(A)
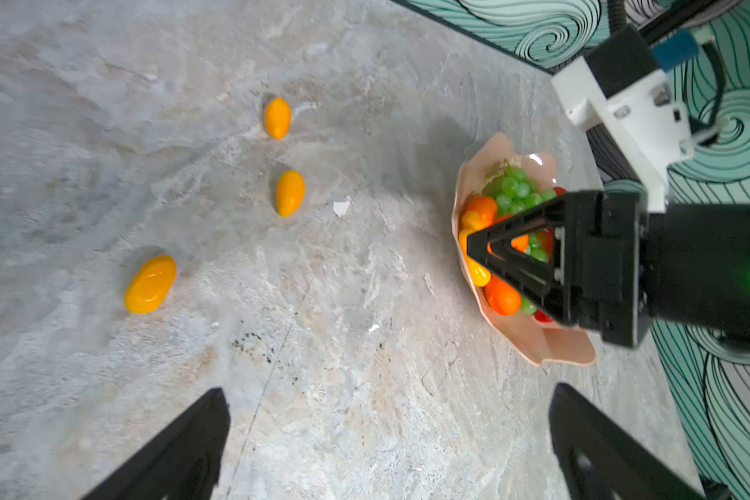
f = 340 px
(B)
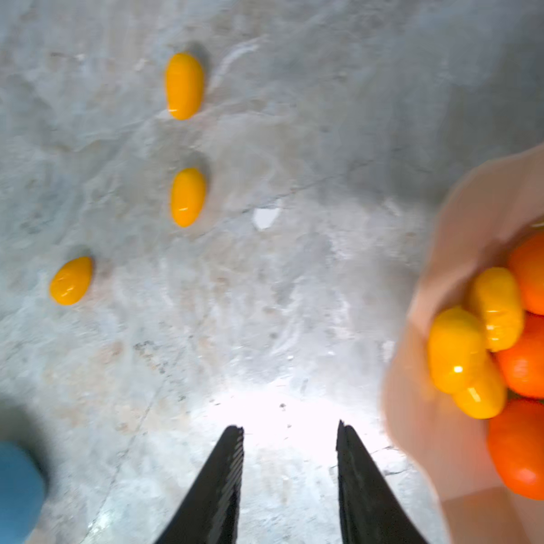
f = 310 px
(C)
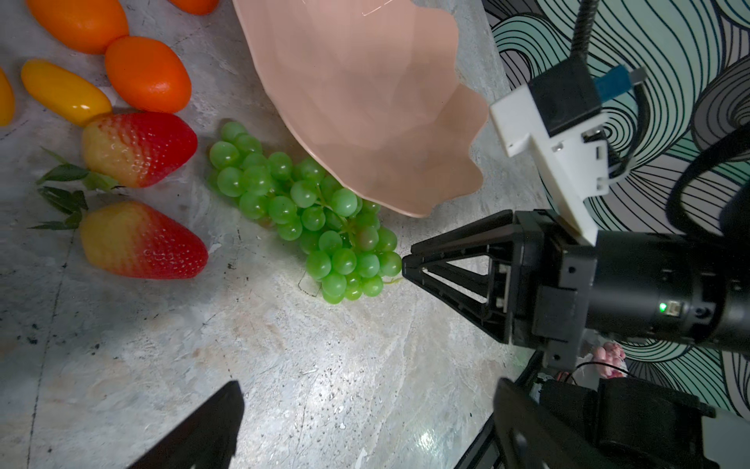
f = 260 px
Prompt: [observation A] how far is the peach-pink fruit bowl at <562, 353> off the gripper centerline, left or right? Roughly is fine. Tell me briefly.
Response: 18 centimeters to the right, approximately.

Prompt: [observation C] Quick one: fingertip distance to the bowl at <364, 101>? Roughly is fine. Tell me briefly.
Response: Around 26 centimeters to the bowl at <364, 101>.

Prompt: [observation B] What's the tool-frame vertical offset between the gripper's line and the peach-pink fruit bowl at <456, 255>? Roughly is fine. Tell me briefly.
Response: It's 3 centimeters up.

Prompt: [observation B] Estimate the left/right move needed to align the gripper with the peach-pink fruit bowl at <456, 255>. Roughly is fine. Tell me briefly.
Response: Probably 8 centimeters to the right.

